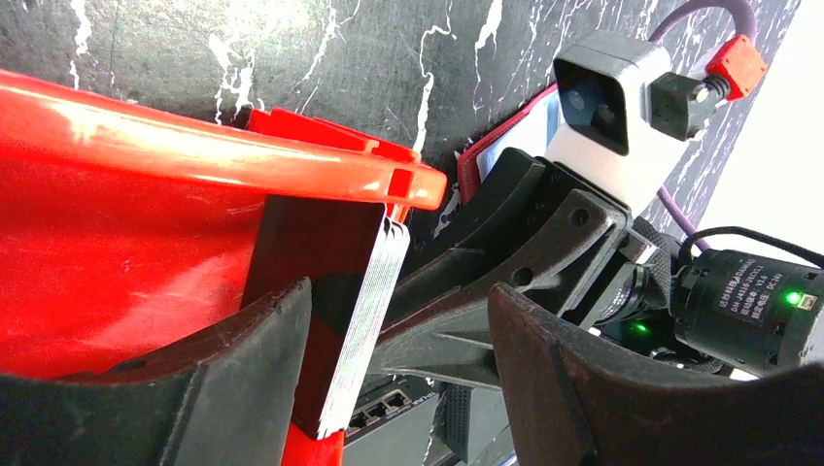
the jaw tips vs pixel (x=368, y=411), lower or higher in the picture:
higher
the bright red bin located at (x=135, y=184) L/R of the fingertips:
left
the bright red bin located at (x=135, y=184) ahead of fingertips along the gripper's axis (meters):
0.012
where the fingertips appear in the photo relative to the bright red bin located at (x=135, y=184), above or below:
below
